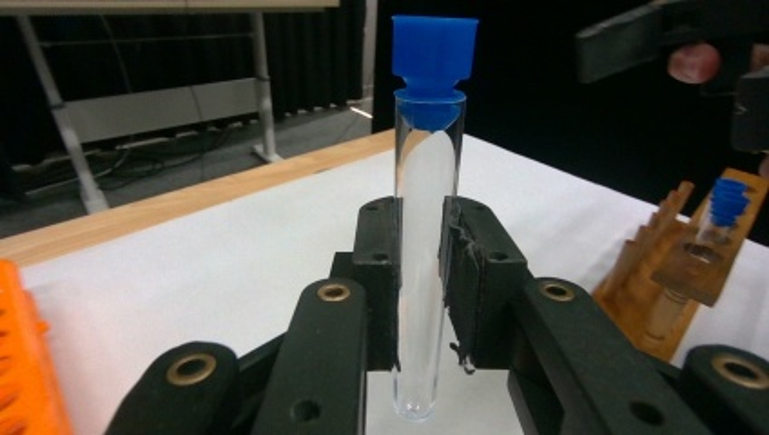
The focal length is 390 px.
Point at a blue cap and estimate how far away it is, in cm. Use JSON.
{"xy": [434, 40], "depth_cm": 6.2}
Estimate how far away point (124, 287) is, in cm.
31.8
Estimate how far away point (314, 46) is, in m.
2.33
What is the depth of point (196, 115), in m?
1.65
